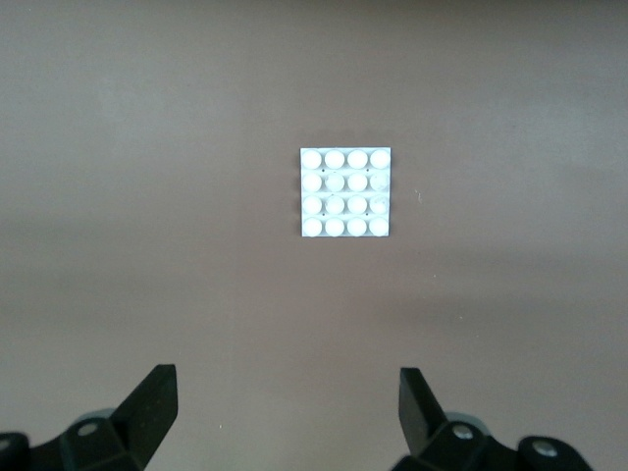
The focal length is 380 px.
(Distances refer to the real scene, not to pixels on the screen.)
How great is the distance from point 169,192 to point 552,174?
1.833 feet

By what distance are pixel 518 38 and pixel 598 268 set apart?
1.163 ft

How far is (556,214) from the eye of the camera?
0.55m

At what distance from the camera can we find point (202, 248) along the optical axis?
572 millimetres

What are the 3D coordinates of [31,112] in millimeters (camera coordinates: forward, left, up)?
(541, 409, 179)

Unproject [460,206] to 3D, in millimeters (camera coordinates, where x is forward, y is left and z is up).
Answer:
(554, -211, 45)

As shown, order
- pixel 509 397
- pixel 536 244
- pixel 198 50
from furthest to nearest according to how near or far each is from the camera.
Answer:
pixel 509 397, pixel 536 244, pixel 198 50

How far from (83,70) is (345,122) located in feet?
1.23

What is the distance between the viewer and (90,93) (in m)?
0.54

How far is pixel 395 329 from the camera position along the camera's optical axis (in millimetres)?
588

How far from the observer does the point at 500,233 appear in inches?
22.02

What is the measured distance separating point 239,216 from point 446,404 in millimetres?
444

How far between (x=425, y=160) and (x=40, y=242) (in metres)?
0.59

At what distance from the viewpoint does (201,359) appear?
60.2 centimetres

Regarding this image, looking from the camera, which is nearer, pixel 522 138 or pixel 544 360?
pixel 522 138

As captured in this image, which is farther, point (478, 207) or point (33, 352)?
point (33, 352)

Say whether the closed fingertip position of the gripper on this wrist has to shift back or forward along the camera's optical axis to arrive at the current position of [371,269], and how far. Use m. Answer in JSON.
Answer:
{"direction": "forward", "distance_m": 0.409}

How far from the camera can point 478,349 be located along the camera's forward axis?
23.27 inches

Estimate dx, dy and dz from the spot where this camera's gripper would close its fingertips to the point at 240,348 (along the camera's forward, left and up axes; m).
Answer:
(0.434, 0.109, -0.117)

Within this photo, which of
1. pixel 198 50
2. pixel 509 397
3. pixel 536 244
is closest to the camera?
pixel 198 50

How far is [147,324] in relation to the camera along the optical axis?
1.948ft

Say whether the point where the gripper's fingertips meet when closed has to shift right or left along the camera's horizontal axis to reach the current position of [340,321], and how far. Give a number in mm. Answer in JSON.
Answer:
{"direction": "right", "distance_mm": 49}

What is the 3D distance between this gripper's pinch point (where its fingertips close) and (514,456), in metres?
0.09

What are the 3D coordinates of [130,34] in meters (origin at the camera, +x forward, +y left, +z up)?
(0.520, 0.257, 0.280)

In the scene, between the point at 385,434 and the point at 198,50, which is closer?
the point at 198,50

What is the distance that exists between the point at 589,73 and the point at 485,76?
0.14 metres

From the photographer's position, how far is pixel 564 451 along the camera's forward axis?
0.303 ft
